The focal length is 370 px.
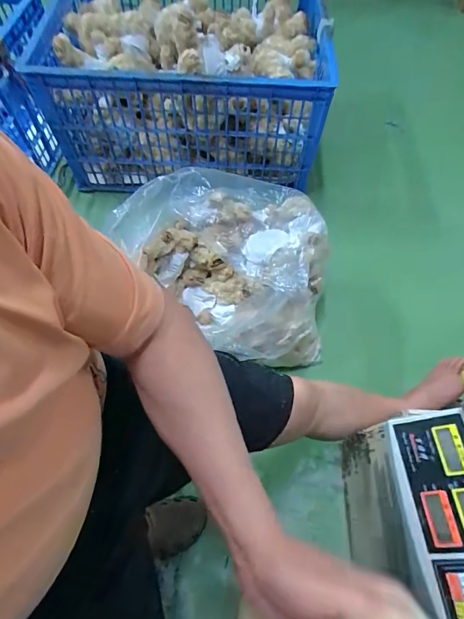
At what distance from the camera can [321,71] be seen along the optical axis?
1123 mm

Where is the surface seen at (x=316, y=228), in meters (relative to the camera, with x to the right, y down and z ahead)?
(0.202, -0.193, 0.869)

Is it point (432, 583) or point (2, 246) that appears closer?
point (2, 246)

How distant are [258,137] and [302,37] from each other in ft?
1.142

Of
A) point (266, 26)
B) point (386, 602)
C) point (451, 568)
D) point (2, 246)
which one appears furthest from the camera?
point (266, 26)

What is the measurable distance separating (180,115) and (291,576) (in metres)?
1.093

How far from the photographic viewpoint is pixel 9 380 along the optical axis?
0.239m

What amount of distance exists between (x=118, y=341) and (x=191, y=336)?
0.306 feet

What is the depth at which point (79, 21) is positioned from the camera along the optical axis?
40.18 inches

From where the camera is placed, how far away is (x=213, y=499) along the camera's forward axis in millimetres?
347

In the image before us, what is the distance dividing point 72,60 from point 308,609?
1274 mm

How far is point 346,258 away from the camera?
1671mm

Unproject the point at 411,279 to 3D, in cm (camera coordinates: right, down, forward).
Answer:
(72.9, -12.1, 147.5)

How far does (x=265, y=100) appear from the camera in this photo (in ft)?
3.314

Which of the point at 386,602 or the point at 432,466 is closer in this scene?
the point at 386,602

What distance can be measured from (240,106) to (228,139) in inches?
4.21

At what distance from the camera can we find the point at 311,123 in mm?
1050

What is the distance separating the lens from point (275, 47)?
3.546ft

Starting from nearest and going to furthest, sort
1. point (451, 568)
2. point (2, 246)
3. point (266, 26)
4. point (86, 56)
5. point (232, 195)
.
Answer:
point (2, 246), point (451, 568), point (232, 195), point (86, 56), point (266, 26)

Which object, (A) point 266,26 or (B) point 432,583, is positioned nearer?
(B) point 432,583

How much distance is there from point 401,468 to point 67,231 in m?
0.524

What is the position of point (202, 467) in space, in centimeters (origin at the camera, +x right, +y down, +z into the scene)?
(-2.7, 14.7, 35.4)

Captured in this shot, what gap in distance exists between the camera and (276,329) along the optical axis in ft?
3.048
